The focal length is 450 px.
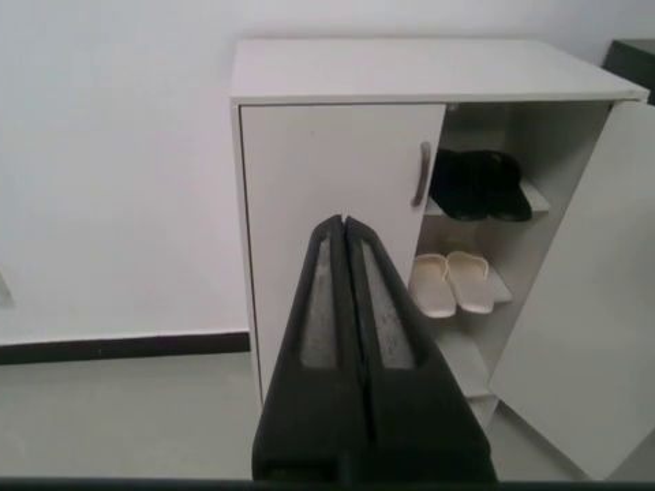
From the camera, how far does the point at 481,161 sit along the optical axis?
0.710 m

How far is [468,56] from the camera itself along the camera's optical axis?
58.3cm

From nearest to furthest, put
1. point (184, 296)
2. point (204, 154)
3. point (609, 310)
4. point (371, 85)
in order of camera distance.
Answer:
point (371, 85)
point (609, 310)
point (204, 154)
point (184, 296)

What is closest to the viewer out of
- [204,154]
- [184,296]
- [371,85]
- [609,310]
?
[371,85]

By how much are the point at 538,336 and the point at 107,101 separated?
0.750m

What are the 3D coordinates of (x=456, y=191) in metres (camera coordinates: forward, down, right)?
(0.651, -0.077, 0.182)

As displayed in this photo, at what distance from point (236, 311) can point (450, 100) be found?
0.645 m

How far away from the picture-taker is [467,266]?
0.798 metres

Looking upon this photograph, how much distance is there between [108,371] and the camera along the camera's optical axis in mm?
947

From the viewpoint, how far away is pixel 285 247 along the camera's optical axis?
1.800ft

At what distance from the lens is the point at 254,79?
0.465 m

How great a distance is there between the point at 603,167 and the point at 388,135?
0.907 ft

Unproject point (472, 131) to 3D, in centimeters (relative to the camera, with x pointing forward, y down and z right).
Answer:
(77.3, -19.3, 24.4)

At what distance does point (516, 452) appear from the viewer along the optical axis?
894 millimetres

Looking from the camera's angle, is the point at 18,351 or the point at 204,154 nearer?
the point at 204,154

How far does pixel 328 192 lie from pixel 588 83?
1.031ft

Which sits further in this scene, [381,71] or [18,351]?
[18,351]

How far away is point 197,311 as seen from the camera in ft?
3.051

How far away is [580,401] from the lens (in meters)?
0.685

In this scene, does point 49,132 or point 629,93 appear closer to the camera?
point 629,93

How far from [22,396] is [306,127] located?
0.868 m

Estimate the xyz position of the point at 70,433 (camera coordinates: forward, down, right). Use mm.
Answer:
(849, 370, -508)

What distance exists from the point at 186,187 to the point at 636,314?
2.230 feet
